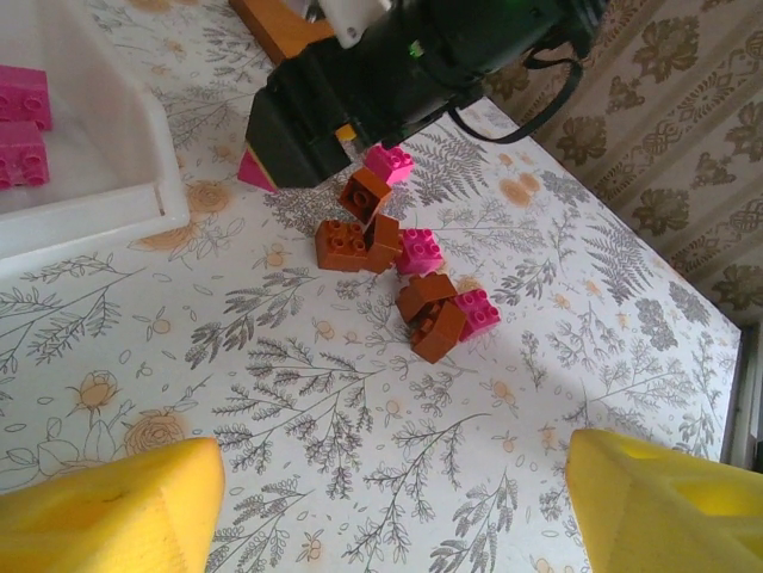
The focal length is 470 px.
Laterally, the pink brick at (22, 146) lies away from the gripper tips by 8 inches to the left.
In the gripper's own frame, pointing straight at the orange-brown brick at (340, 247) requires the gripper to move down.
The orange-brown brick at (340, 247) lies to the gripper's left.
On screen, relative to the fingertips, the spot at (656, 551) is lower.
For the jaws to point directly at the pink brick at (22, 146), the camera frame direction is up.
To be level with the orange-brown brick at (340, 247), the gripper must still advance 9 inches.
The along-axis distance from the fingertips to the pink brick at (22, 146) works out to 8 inches.
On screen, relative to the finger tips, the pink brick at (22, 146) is higher.
